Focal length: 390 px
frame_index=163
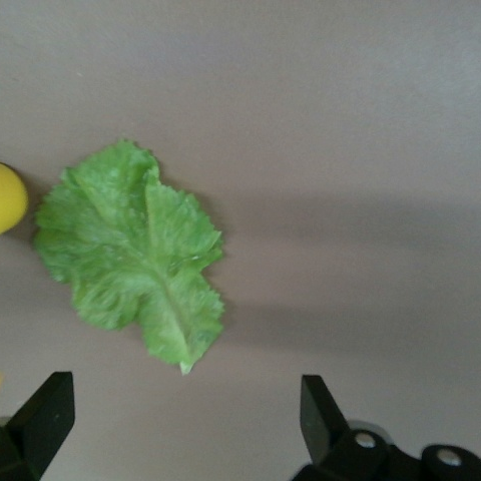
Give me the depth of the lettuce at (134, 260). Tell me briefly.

I'd estimate 25.6 centimetres.

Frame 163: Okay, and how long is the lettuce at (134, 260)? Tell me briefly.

15.3 centimetres end to end.

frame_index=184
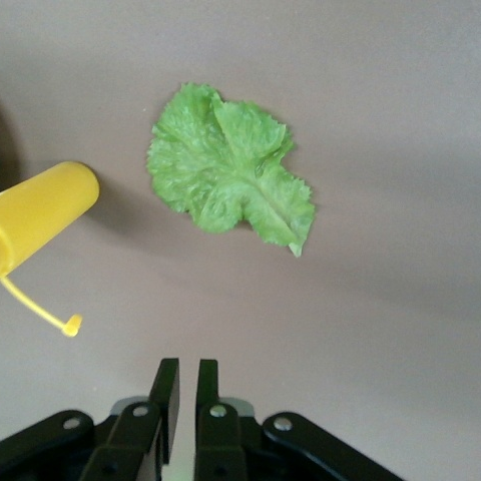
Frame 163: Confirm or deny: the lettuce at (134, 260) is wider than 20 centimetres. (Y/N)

N

